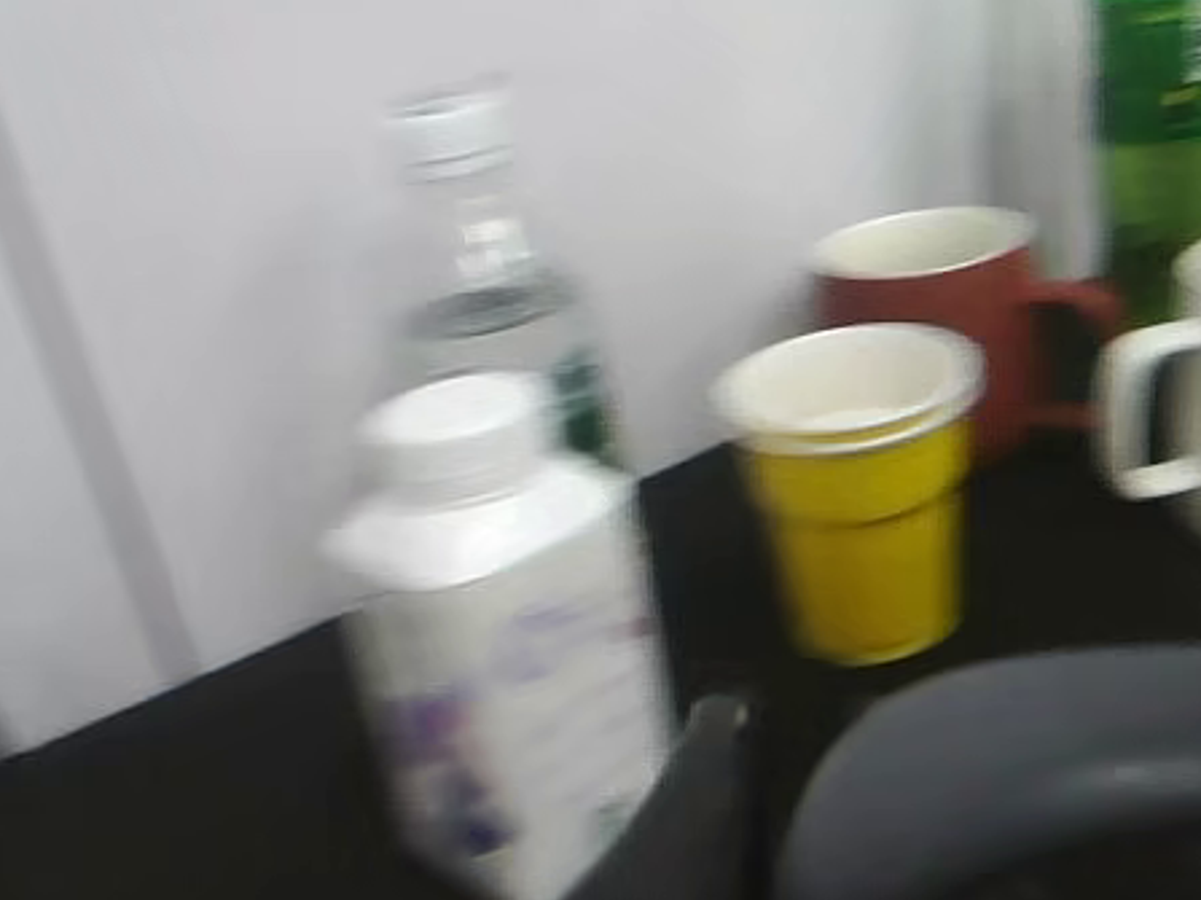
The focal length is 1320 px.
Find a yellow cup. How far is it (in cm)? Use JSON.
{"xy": [853, 417], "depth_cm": 38.1}
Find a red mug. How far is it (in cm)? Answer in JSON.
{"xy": [960, 270], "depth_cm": 46.5}
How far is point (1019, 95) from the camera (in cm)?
61.8
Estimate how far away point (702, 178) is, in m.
0.527
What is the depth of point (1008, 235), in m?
0.491
